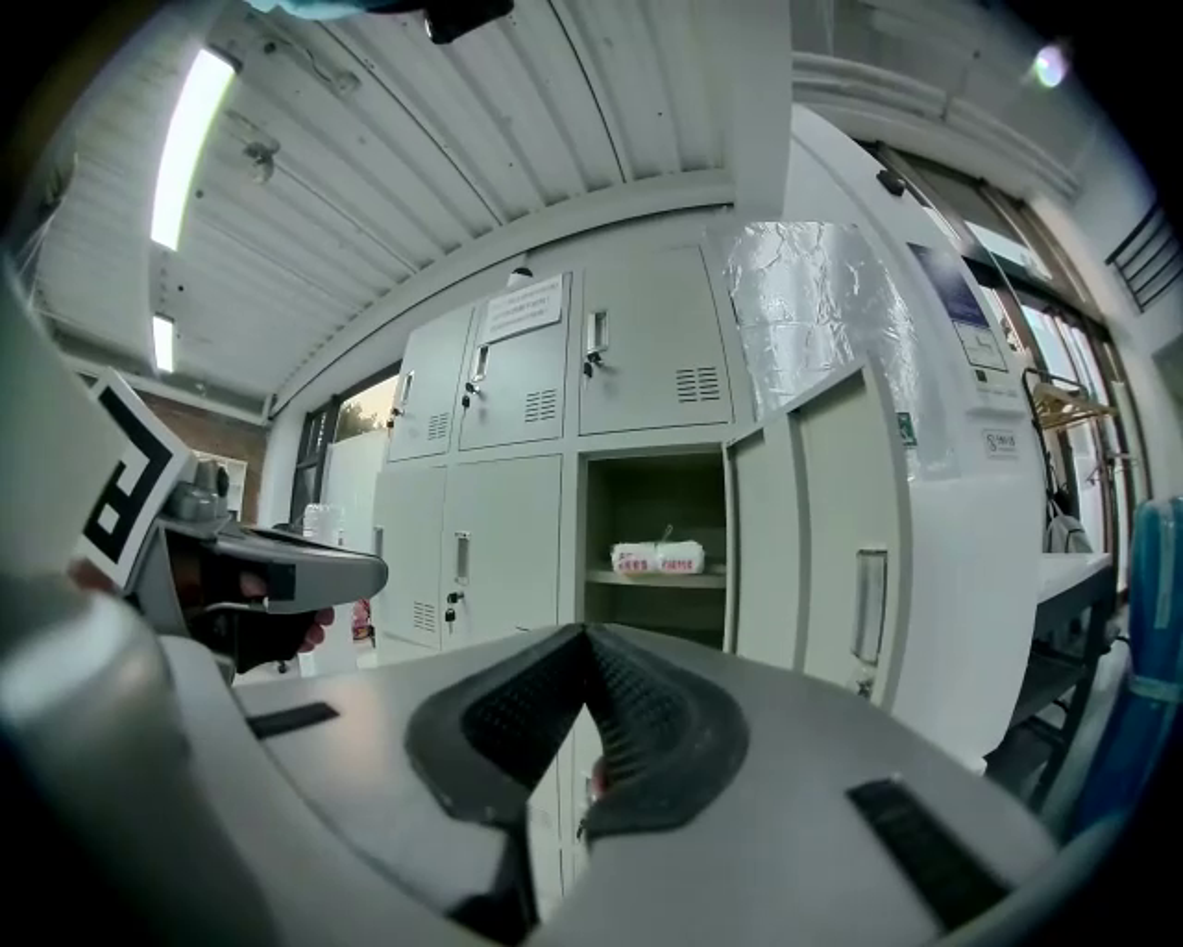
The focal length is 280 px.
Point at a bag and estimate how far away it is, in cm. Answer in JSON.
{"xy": [666, 555], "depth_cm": 41.4}
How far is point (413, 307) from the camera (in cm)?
152.6
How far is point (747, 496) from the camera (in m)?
0.36
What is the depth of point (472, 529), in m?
0.53
